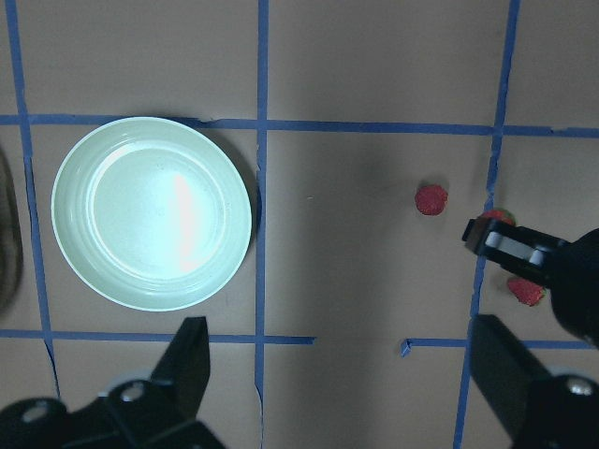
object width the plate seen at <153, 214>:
19.4 cm
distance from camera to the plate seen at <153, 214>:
44.9 cm
